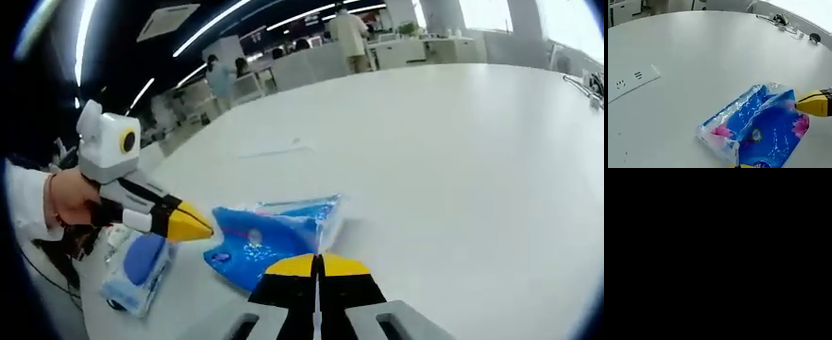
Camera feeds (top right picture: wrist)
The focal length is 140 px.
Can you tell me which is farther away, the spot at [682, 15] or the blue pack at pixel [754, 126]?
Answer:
spot at [682, 15]
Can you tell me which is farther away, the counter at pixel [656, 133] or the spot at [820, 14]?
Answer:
spot at [820, 14]
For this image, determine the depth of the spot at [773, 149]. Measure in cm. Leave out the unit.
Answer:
13.8
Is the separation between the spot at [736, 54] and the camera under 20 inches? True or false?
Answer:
True
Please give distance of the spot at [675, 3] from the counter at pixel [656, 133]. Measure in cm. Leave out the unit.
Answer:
325.9
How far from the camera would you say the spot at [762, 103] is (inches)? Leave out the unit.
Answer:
7.0
